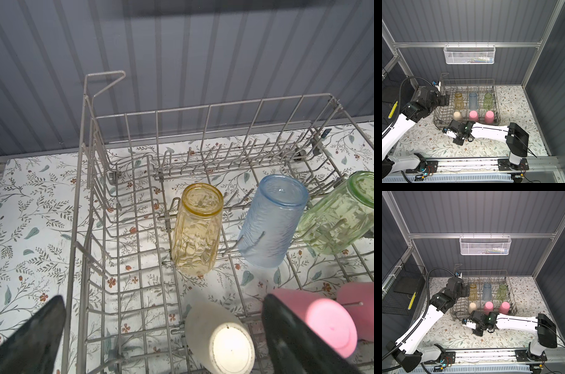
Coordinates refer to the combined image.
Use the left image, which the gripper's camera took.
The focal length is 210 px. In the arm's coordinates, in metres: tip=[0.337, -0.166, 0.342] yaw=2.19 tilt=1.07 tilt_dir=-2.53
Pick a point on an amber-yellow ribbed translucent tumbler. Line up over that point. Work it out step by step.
Amber-yellow ribbed translucent tumbler: pixel (197, 230)
Going straight down, the gripper lands at: (163, 332)
Gap right in the image ≈ 0.050 m
Gap up in the image ≈ 0.110 m
Image right, in the arm's axes = (cos(yaw), sin(yaw)) = (cos(2.19), sin(2.19)) = (-0.580, 0.814)
Image up, in the arm's axes = (-sin(yaw), cos(yaw)) = (-0.814, -0.580)
Move = gap right × image right + gap up × image up = 0.050 × (-0.580, 0.814) + 0.110 × (-0.814, -0.580) = (-0.119, -0.023) m
New position = tip + move = (0.337, -0.166) + (-0.119, -0.023) = (0.218, -0.189) m
Length of the move = √((-0.119)² + (-0.023)²) = 0.121 m
Lined up before the move (within 0.02 m)? 0.121 ≥ 0.02, so no
